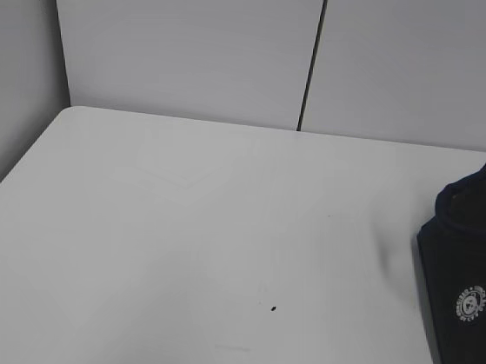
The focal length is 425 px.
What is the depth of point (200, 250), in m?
0.407
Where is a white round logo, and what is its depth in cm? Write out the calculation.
Position in the image: (469, 302)
Opposite edges: (460, 293), (480, 312)
Span in the image = √((480 - 460)² + (312 - 293)²) = 28 px
Actual span ≈ 2.2 cm
Distance = focal length × actual span / span in the image = 425 × 2.2 / 28 = 33.4 cm
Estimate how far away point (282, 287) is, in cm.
38.8
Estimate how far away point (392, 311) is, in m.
0.383
